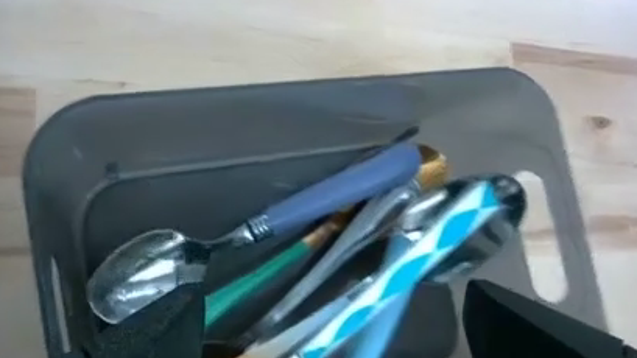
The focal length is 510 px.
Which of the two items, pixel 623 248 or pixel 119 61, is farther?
pixel 623 248

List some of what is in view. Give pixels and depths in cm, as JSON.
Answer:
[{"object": "light-blue-handled utensil", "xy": [411, 265], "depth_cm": 19.6}]

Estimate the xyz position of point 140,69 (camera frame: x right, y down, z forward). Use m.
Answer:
(-0.083, -0.051, 0.235)

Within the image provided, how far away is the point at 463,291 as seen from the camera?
10.80 inches

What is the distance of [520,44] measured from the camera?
0.33 meters

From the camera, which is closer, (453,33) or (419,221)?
(419,221)

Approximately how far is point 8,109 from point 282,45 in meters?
0.13

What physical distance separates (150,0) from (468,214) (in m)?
0.18

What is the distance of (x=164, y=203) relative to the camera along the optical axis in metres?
0.23

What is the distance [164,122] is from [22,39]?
0.317ft

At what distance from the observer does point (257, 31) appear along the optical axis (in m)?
0.26

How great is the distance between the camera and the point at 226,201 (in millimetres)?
237

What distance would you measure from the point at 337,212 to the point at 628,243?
22.0cm

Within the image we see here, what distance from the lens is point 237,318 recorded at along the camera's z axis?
0.19 metres

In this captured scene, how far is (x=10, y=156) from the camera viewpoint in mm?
207

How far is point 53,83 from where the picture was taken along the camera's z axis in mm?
219

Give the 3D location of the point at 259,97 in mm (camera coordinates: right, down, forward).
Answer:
(-20, -28, 173)

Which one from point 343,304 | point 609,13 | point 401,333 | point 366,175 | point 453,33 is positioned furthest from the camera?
point 609,13
